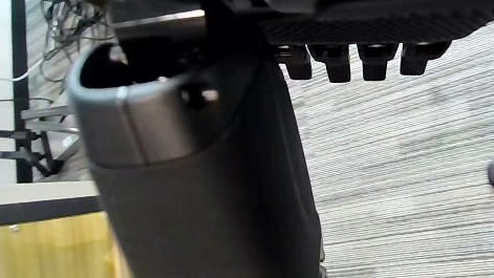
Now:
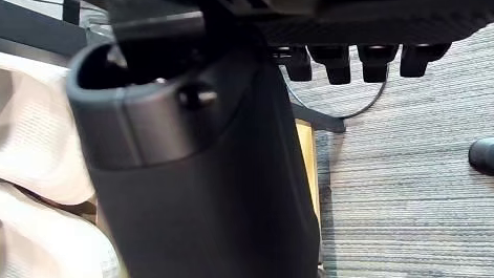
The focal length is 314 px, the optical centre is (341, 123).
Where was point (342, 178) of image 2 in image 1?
hidden
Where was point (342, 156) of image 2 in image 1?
hidden
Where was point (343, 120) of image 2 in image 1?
hidden
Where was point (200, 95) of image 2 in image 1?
on the gripper
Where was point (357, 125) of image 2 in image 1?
hidden
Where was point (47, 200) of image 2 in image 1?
out of view
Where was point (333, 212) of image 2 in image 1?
hidden
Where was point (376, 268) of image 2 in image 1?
out of view
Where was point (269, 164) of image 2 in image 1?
on the gripper
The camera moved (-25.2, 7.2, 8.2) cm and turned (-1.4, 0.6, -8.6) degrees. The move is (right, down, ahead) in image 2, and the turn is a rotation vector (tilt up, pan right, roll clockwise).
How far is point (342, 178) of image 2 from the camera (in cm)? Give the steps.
In image 1: hidden, so can't triangulate
Depth ≈ 62.9 cm
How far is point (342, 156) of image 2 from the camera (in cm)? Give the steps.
In image 1: hidden, so can't triangulate
Depth ≈ 63.5 cm
